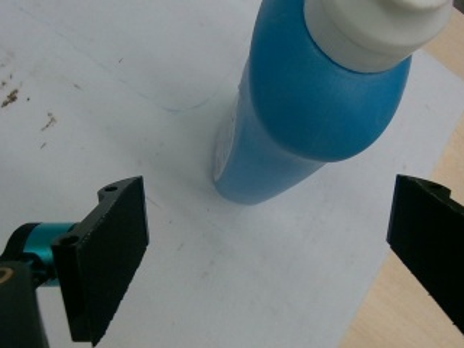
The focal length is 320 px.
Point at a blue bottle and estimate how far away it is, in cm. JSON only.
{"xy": [305, 109], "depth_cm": 9.2}
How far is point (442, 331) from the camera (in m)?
0.260
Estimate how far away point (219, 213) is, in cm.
24.5
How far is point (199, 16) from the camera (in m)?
0.269
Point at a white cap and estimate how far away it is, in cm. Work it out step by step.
Location: (377, 29)
Edges: (312, 36), (435, 36)
Size in pixels = 435 - 312 = 123 px
Real size ~ 2.9 cm
Distance = focal length * real size / size in pixels = 320 * 2.9 / 123 = 7.5 cm
